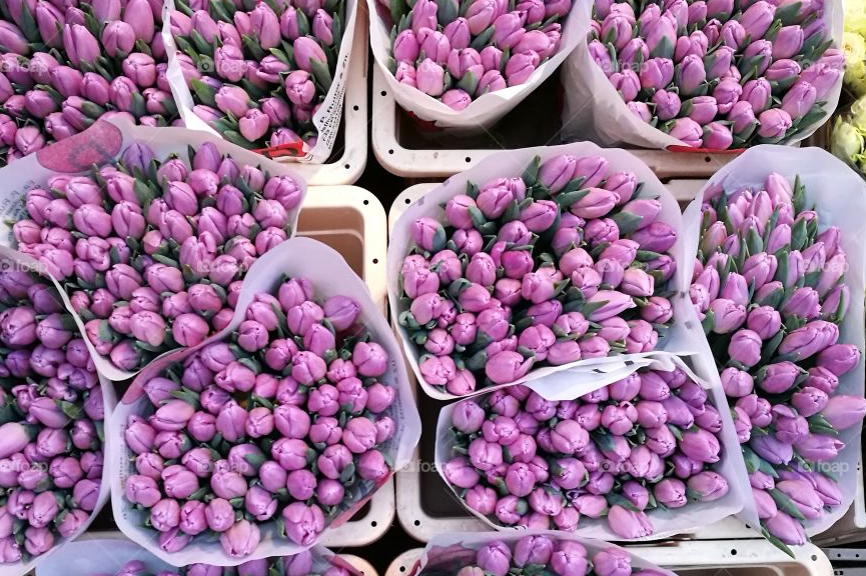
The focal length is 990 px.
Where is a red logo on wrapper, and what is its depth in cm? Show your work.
Pixel: (82, 150)
Edges: (41, 162), (122, 136)
Span in the image = √((122 - 41)² + (162 - 136)²) = 85 px
Real span ≈ 6.9 cm
Depth = focal length × real span / span in the image = 990 × 6.9 / 85 = 80.4 cm
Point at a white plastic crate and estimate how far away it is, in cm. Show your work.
Pixel: (710, 567)
Edges: (390, 567), (833, 571)
Span in the image = √((833 - 390)² + (571 - 567)²) = 443 px
Real span ≈ 39.4 cm
Depth = focal length × real span / span in the image = 990 × 39.4 / 443 = 88.0 cm
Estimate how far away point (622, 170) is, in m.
0.831
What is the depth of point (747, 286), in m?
0.839
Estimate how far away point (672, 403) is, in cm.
80.3
